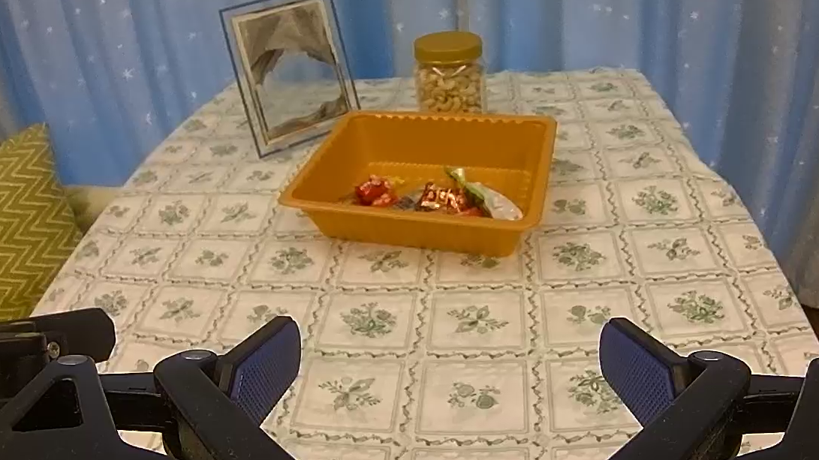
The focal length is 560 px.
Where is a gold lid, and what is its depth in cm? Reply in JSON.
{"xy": [441, 46], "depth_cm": 74.3}
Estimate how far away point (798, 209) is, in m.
1.277
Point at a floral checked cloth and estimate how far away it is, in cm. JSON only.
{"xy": [441, 365], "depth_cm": 45.4}
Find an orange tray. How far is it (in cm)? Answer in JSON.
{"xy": [504, 154], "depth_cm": 69.7}
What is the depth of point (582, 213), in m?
0.623
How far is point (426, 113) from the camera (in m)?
0.708
